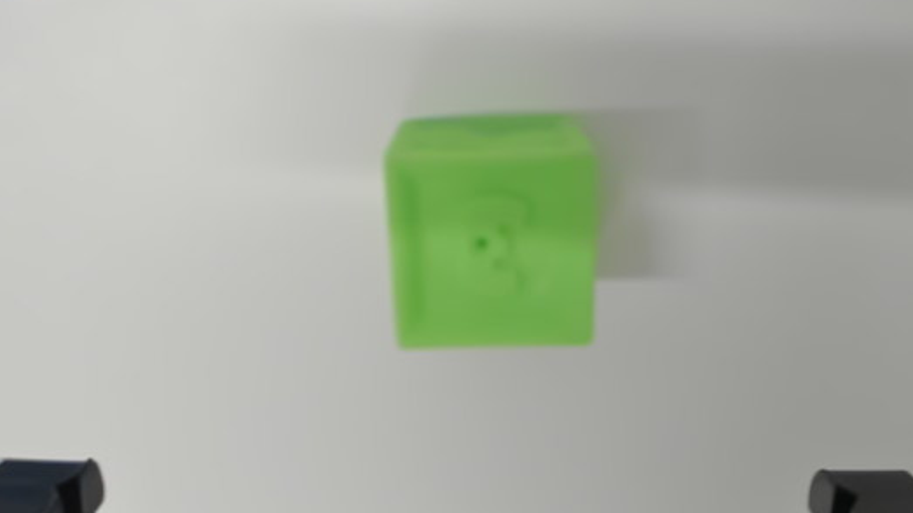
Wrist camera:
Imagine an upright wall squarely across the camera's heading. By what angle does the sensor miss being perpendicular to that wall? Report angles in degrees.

17 deg

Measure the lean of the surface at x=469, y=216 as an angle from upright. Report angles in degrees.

85 deg

